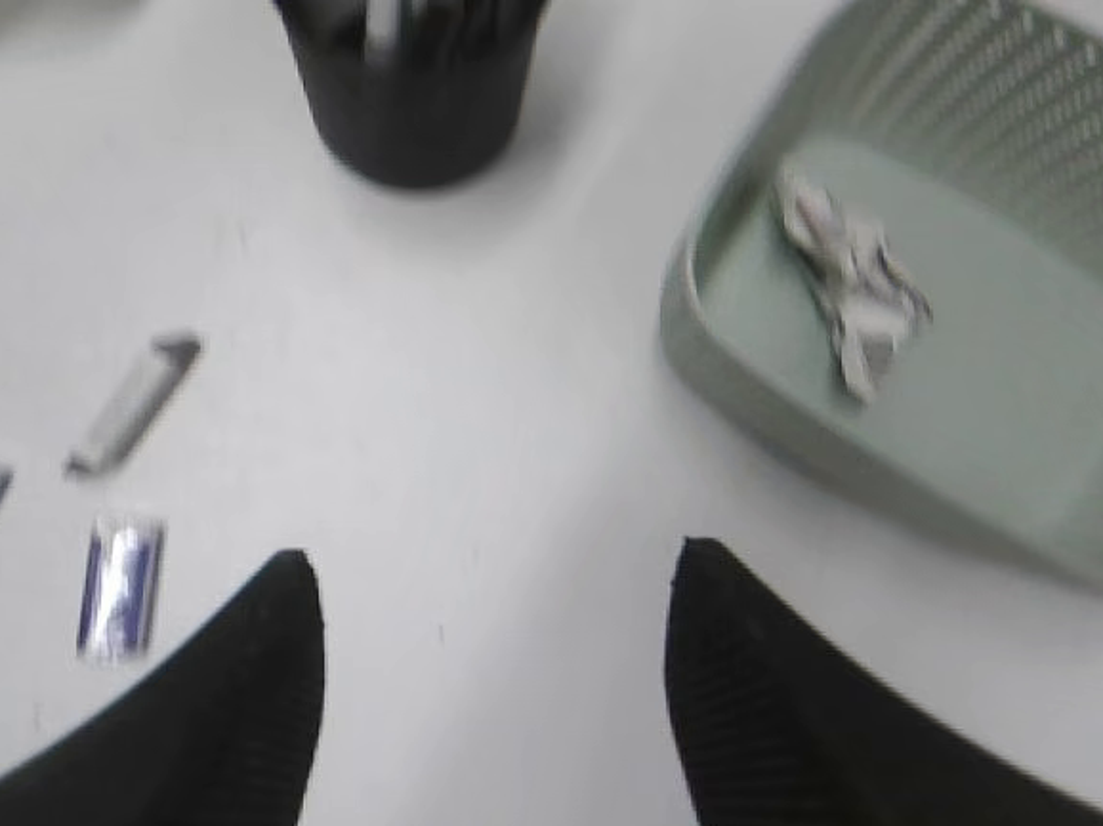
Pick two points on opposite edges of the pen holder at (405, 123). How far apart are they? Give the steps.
True size ≈ 7.0 cm
Edges: (308, 94), (523, 94)
Size in the image = 523 - 308 = 215 px
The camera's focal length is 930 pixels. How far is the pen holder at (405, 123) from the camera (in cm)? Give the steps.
Distance from the camera = focal length · true size / size in the image = 930 · 7.0 / 215 = 30.3 cm
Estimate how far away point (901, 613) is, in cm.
34.8
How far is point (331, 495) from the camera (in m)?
0.335
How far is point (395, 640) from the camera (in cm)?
33.4
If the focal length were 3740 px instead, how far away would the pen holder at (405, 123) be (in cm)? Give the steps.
Distance from the camera = focal length · true size / size in the image = 3740 · 7.0 / 215 = 121.8 cm
